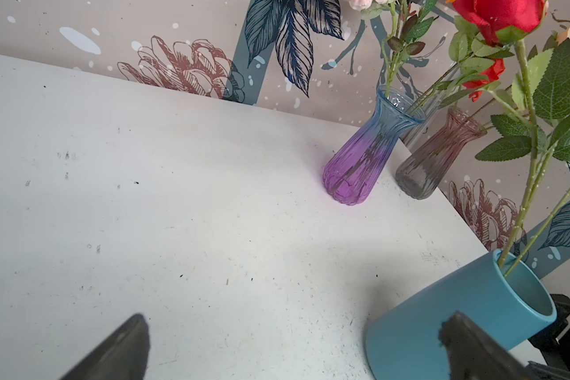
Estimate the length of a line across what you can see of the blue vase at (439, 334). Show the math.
Real span ≈ 22.1 cm
Edges: (373, 374), (537, 277)
Span in the image = √((537 - 373)² + (374 - 277)²) = 191 px
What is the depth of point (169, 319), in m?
0.34
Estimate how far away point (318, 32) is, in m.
0.71
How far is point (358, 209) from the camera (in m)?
0.63
